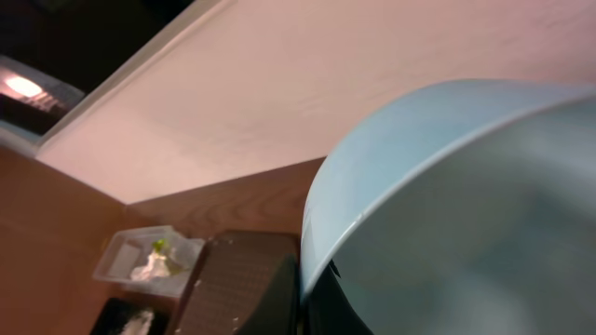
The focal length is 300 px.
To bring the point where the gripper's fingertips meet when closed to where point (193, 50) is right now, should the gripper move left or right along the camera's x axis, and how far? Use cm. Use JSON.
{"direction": "left", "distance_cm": 16.9}

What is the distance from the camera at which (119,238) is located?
2.880 ft

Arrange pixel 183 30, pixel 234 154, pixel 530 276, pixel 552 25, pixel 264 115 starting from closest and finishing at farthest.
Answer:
pixel 530 276 < pixel 552 25 < pixel 183 30 < pixel 264 115 < pixel 234 154

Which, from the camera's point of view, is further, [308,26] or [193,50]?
[193,50]

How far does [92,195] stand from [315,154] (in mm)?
981

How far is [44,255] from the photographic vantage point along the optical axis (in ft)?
3.343

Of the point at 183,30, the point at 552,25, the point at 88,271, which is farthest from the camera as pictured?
the point at 88,271

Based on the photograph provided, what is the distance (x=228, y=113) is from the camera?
614 mm

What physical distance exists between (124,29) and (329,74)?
405 millimetres

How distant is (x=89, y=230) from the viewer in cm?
113.9

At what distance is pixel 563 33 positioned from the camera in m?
0.357

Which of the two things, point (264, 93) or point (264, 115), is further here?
point (264, 115)

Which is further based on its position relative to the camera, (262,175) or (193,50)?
(262,175)

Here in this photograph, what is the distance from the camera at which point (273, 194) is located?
70.7 cm

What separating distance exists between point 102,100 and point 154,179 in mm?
358

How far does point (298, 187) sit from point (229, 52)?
314 millimetres

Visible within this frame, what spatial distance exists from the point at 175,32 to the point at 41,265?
3.294 ft

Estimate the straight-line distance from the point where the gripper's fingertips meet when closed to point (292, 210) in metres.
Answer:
0.544

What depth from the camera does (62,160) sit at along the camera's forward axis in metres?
1.014

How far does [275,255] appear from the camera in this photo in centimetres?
59.4

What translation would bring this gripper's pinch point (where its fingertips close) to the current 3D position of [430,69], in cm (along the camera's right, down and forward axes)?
(19.6, -17.5, 34.0)

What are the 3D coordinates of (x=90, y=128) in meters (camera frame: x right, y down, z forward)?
(-0.543, -0.099, 0.795)

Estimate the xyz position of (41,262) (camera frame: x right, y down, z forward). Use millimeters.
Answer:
(-856, 327, 1009)

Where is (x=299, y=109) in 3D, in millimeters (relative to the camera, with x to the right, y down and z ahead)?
(8, -106, 563)

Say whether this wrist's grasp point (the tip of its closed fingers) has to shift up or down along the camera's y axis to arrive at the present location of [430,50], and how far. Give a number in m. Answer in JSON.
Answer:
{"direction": "up", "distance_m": 0.193}

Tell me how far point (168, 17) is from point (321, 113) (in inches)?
12.44

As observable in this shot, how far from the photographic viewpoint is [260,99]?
22.08 inches
